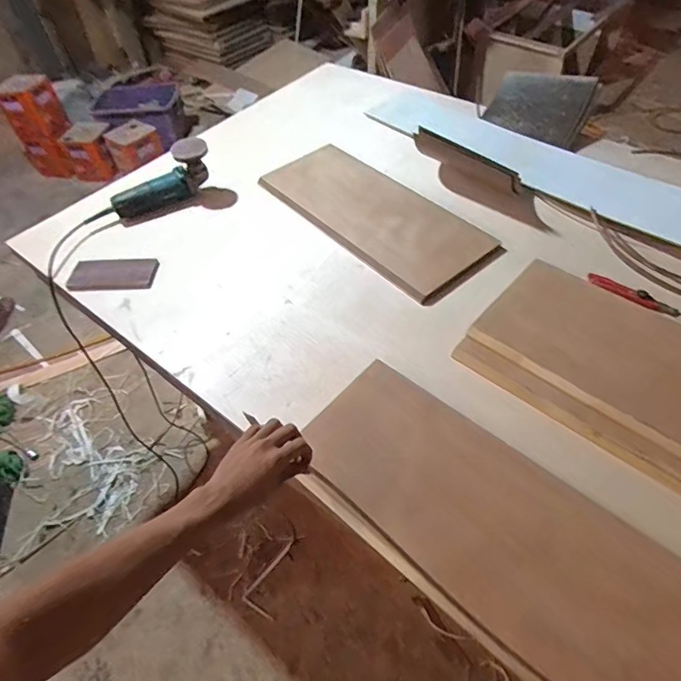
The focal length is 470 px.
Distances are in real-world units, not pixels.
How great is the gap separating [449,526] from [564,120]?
1.179 meters

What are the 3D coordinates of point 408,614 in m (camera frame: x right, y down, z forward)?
(0.185, 0.750, 1.302)

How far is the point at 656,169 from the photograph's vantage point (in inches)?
48.60

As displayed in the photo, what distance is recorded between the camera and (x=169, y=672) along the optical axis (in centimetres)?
125.4

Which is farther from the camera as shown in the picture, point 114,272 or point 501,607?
point 114,272

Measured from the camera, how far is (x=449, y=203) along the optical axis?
1222 millimetres

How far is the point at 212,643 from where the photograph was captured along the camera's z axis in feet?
4.241

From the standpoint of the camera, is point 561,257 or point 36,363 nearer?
point 561,257

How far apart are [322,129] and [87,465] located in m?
1.358

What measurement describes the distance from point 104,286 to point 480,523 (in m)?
0.858

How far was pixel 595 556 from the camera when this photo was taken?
0.622 metres

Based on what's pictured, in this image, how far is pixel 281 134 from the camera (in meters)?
1.386

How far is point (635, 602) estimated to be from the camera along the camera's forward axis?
0.589 meters

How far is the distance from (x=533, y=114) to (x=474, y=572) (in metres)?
1.241

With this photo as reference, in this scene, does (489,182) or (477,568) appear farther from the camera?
(489,182)

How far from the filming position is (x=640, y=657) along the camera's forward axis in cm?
56.1

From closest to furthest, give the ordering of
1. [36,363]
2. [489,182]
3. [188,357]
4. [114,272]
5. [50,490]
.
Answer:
[188,357]
[114,272]
[489,182]
[50,490]
[36,363]

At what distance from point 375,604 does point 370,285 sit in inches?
36.54

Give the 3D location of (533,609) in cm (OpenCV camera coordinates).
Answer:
(25.0, 34.8, 61.5)

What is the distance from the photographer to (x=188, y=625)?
1303 millimetres

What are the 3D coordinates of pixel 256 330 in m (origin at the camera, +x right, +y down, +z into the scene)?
(-0.162, -0.019, 0.912)

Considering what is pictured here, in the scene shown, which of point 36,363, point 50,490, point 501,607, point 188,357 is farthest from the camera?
point 36,363

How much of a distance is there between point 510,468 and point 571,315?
35.5 cm
